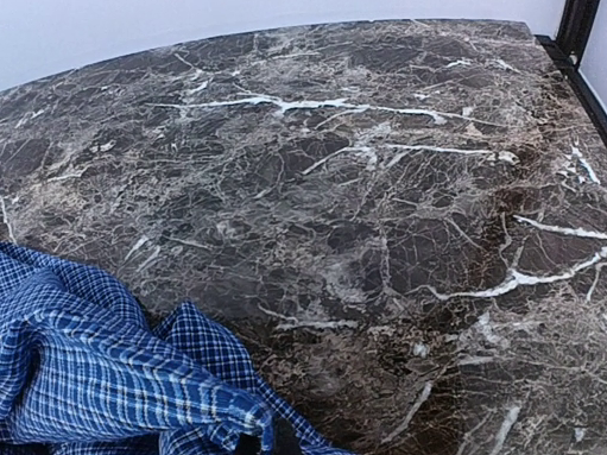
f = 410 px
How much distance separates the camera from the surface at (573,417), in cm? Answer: 18.0
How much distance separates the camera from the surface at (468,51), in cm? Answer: 36.4
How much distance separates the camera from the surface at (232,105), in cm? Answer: 35.1
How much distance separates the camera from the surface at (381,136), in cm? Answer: 31.0
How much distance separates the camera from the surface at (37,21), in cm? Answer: 39.0
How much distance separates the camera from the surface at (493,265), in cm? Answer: 23.9
